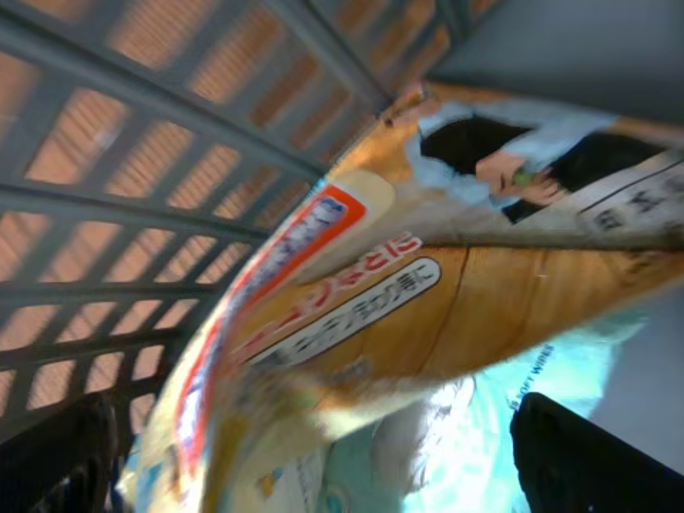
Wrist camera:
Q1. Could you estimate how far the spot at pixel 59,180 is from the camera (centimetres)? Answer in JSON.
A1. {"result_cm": 10.7}

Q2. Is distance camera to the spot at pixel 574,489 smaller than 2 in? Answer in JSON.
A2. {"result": false}

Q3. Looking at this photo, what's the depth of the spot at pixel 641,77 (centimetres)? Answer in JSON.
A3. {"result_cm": 16.5}

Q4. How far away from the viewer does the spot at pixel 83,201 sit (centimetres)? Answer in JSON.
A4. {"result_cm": 11.7}

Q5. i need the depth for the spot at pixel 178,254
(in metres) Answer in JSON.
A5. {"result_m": 0.168}

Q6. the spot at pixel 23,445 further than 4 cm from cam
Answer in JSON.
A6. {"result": true}

